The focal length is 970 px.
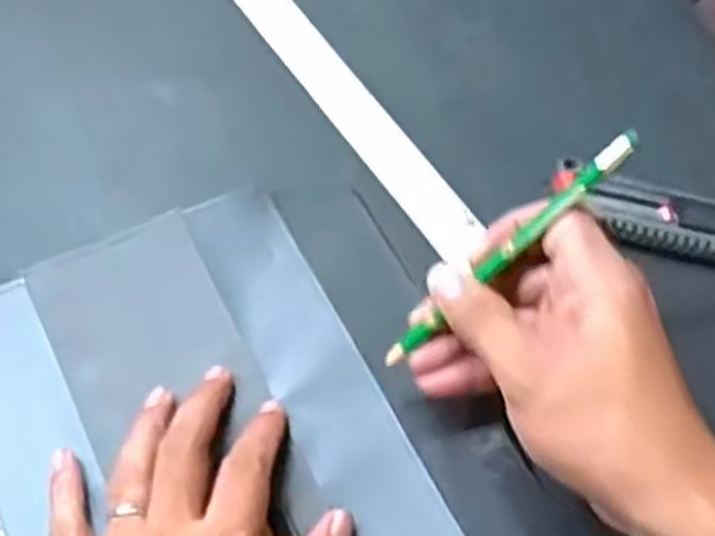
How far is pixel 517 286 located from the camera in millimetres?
422

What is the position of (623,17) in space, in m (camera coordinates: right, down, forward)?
(0.156, -0.147, 0.581)

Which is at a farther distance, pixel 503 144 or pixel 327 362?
pixel 503 144

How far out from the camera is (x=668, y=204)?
1.621 ft

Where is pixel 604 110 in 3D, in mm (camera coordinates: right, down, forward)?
(136, -87, 546)

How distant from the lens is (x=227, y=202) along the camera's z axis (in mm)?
491

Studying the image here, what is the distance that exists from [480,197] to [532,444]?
0.563ft

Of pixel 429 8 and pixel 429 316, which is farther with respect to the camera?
pixel 429 8

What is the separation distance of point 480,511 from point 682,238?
0.17 m

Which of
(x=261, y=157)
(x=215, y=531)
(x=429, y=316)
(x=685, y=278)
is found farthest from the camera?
(x=261, y=157)

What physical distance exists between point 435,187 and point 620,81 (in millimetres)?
133

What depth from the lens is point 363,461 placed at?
0.43 metres

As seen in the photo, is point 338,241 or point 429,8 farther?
point 429,8

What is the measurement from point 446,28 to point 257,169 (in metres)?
0.15

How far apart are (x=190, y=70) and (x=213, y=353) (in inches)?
7.31

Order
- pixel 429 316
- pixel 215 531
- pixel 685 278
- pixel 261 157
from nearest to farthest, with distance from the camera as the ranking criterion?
pixel 215 531 < pixel 429 316 < pixel 685 278 < pixel 261 157

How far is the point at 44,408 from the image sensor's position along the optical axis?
1.430ft

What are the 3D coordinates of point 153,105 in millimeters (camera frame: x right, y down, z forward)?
(-115, -92, 545)

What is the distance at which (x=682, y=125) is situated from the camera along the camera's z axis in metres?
0.54

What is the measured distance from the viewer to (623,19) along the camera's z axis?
579mm

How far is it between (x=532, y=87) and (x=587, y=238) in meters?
0.19

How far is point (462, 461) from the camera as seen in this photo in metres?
0.44

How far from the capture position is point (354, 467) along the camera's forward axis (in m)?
0.43
